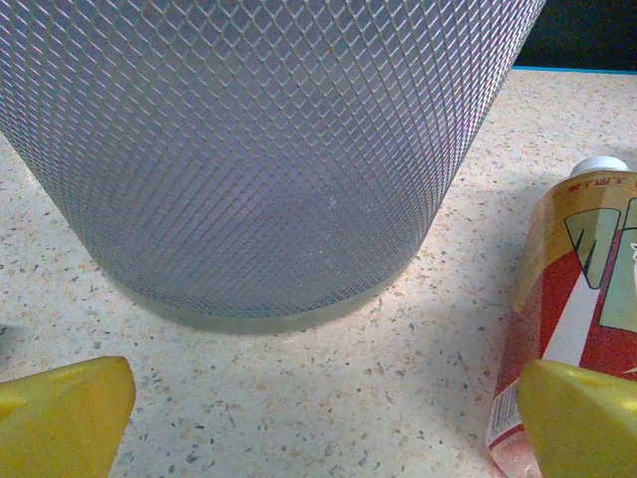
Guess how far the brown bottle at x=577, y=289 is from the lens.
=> ~14 centimeters
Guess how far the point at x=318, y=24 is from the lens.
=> ~8 centimeters
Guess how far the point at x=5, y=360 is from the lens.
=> ~17 centimeters
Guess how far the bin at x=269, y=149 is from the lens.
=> ~10 centimeters
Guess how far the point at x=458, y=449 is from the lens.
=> ~16 centimeters
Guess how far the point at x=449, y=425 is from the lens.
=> ~16 centimeters
